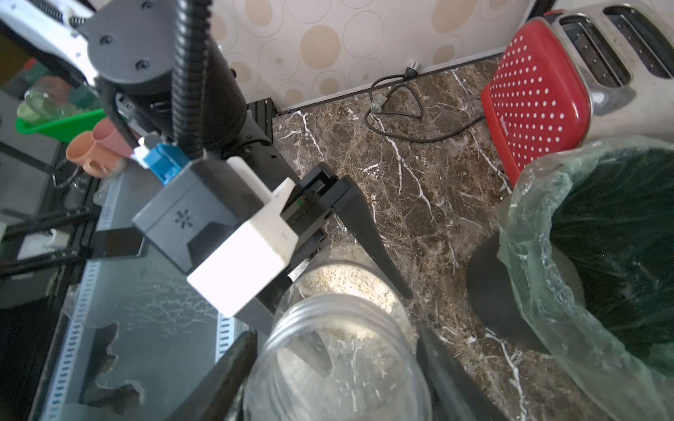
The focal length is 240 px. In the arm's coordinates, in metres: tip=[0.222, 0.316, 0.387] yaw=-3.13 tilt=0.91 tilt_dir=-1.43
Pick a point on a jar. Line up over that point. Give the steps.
Jar: at (335, 369)
Going straight down, the gripper lands at: (369, 330)
Gap right in the image ≈ 0.000 m
Gap up in the image ≈ -0.008 m
Image right, in the arm's axes = (cos(yaw), sin(yaw)) = (cos(-3.13), sin(-3.13)) = (-1.000, -0.012)
Image up, in the arm's axes = (-sin(yaw), cos(yaw)) = (0.012, -1.000)
Move = gap right × image right + gap up × image up = 0.000 × (-1.000, -0.012) + (-0.008) × (0.012, -1.000) = (0.000, 0.008) m
New position = tip + move = (0.222, 0.316) + (0.000, 0.008) = (0.222, 0.324) m
Distance to move = √(0.000² + 0.008²) = 0.008 m
Lined up before the move (within 0.02 m)? 0.008 < 0.02, so yes
